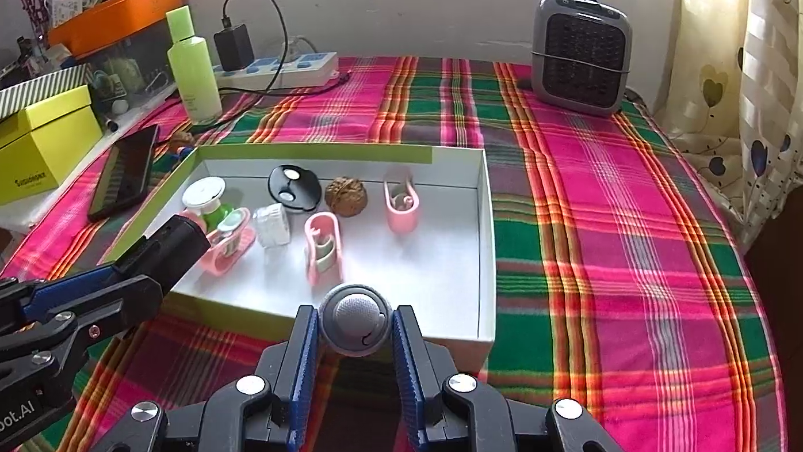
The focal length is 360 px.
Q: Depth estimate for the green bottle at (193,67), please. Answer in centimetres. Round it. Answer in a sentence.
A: The camera sees the green bottle at (193,67) at a depth of 36 cm.
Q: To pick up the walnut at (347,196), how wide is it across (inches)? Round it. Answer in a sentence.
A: The estimated width of the walnut at (347,196) is 1 in.
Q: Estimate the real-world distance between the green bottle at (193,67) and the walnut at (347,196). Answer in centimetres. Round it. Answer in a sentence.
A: The direct distance between the green bottle at (193,67) and the walnut at (347,196) works out to 28 cm.
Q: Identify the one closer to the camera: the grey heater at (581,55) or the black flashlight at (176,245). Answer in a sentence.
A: Between the grey heater at (581,55) and the black flashlight at (176,245), the one that comes first in depth is the black flashlight.
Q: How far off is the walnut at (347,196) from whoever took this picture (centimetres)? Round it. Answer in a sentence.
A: The walnut at (347,196) has a depth from the camera of 23 cm.
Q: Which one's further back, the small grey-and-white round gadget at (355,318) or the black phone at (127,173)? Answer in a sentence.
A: Of the small grey-and-white round gadget at (355,318) and the black phone at (127,173), the one with the larger depth is the black phone.
